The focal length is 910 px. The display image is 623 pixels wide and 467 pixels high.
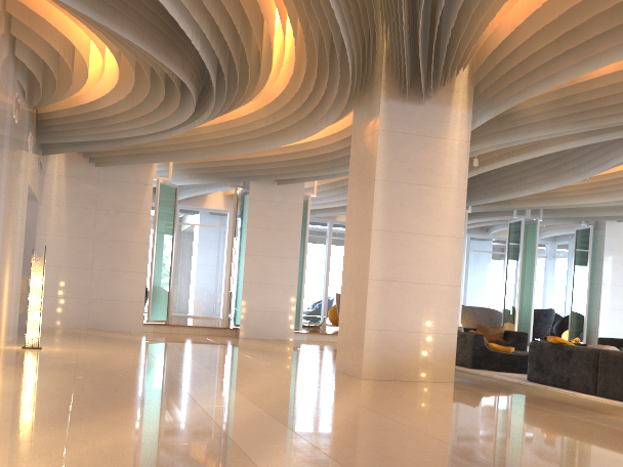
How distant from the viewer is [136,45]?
10380 millimetres

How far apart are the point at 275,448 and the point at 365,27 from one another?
213 inches

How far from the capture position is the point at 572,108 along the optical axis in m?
12.0

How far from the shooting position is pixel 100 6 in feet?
30.0

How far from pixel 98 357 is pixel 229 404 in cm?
476

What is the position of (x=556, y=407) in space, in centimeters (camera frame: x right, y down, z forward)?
(255, 180, 919)

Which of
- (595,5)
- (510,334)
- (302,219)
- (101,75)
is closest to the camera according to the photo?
(595,5)

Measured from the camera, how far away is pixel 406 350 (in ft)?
37.3

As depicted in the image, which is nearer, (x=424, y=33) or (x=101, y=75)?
(x=424, y=33)

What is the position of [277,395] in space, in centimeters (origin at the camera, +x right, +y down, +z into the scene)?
(-33, 156, 871)

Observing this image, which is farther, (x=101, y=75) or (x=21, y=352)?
(x=101, y=75)

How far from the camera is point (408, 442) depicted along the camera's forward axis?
242 inches

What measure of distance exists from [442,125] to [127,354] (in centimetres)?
543

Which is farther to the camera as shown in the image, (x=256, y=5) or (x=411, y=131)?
(x=411, y=131)

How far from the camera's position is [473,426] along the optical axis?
722cm

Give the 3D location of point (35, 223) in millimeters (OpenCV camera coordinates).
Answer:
(-5649, -175, 19381)

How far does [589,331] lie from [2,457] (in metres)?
20.3

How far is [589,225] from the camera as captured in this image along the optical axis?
23.2 metres

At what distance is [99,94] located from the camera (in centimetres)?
1496

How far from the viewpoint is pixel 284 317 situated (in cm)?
2078

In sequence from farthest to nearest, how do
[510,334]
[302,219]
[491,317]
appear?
[491,317], [302,219], [510,334]

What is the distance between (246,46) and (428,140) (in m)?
2.56

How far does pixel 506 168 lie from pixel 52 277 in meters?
9.87
